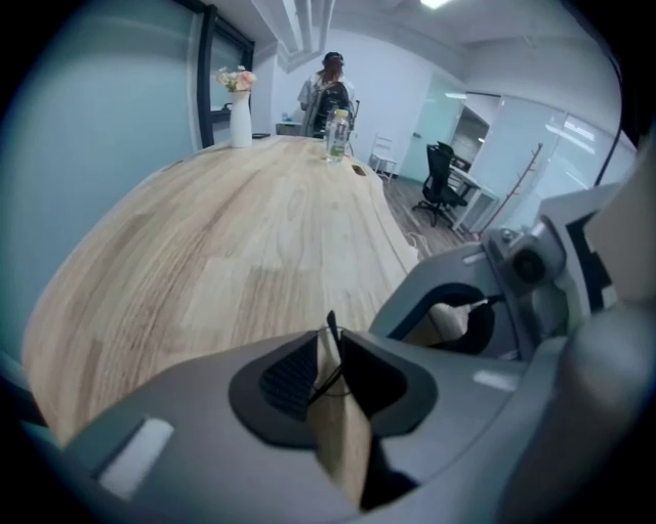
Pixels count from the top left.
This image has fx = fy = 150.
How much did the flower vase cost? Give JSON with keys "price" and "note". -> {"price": null, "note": "can't tell the price from a photo"}
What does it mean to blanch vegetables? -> Boil briefly, then cool in ice water
Give the depth of pixel (204, 299) relative to the camera. Give it in inches. A rough figure will do. Say it as you would aloud. -> Five inches.
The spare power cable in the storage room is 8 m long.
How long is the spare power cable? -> 8 m
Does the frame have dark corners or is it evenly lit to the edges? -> Dark corners, fisheye-style vignetting
pixel (464, 221) or the spot near (439, 179) nearer to camera -> The spot near (439, 179).
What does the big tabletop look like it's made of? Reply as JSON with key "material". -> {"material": "wood"}
